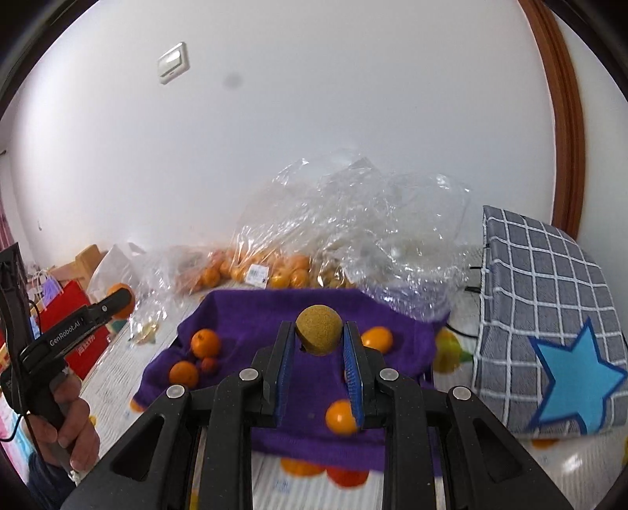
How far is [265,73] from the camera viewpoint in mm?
334

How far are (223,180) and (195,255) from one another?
170 millimetres

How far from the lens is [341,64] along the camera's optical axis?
0.31 m

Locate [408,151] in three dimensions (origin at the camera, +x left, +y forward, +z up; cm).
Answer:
(-15.8, 37.2, 20.5)

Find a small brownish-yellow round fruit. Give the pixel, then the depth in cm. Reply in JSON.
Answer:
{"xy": [319, 330], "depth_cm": 10.9}

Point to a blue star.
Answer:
(578, 379)

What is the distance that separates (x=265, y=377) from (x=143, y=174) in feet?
2.23

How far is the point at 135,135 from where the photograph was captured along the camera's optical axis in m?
0.43

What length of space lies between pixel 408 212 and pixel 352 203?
0.10 m

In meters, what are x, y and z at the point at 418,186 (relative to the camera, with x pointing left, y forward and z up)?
(-0.103, 0.225, 0.084)

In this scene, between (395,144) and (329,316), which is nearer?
(329,316)

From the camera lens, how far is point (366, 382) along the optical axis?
0.07m

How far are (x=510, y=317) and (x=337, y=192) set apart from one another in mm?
320

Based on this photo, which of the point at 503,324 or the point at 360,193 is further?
the point at 360,193

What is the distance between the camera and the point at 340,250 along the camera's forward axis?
36.5 cm

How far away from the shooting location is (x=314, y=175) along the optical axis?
1.385 feet

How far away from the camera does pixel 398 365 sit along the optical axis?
0.24 metres

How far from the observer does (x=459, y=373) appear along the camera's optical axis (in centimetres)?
21.3

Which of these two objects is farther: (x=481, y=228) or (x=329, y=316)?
(x=481, y=228)
